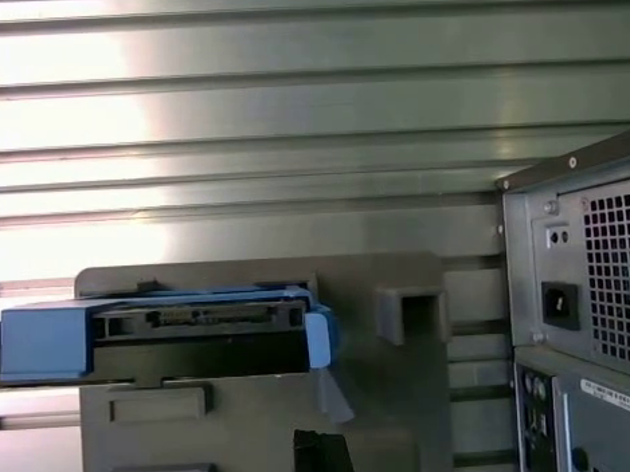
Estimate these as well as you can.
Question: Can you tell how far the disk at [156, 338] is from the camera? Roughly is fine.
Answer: I'd say 163 millimetres.

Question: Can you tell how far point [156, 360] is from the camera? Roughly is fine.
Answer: I'd say 161 millimetres.

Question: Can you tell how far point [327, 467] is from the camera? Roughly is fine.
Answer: I'd say 127 millimetres.

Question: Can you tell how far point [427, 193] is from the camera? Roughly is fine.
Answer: I'd say 330 millimetres.

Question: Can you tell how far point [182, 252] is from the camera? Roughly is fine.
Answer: I'd say 317 millimetres.

